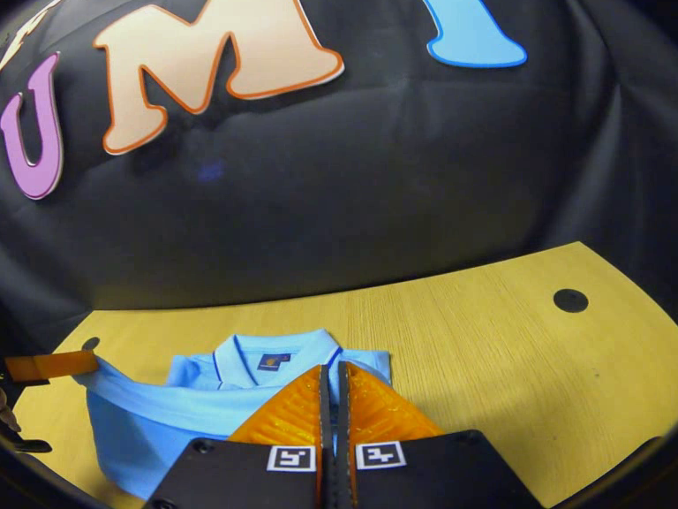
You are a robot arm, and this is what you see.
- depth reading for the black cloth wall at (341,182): 0.345 meters
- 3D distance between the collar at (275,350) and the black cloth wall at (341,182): 0.256 meters
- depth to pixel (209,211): 0.353 meters
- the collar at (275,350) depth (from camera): 0.335 meters
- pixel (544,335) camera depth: 0.258 meters
